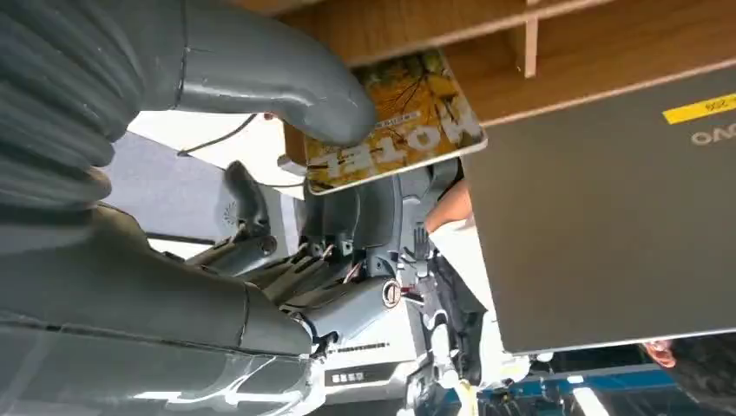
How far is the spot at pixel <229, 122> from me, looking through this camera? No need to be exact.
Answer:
35 centimetres
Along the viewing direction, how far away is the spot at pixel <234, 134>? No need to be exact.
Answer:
37 centimetres
